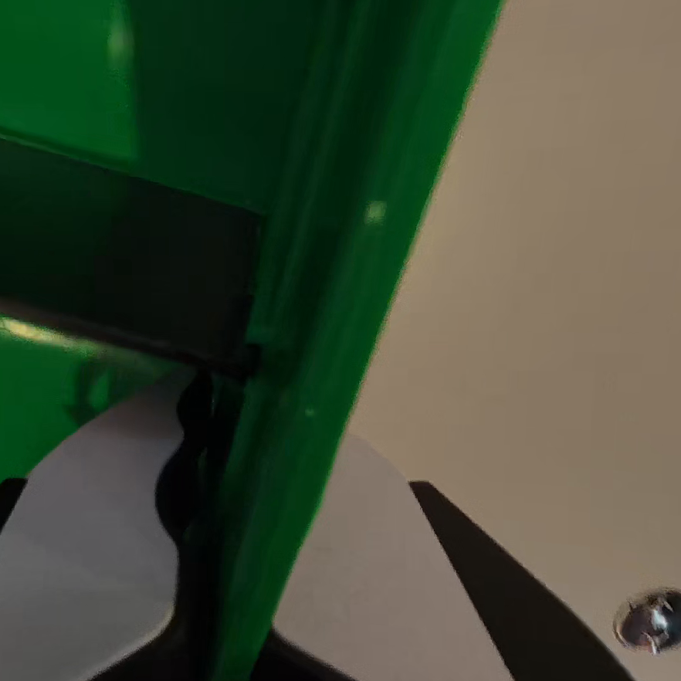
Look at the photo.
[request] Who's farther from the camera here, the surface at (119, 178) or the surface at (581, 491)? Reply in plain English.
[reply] The surface at (581, 491) is deeper.
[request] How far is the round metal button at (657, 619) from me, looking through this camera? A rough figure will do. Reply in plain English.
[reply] Approximately 285mm.
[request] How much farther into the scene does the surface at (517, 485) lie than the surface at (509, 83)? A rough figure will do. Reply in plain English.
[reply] 49mm behind.
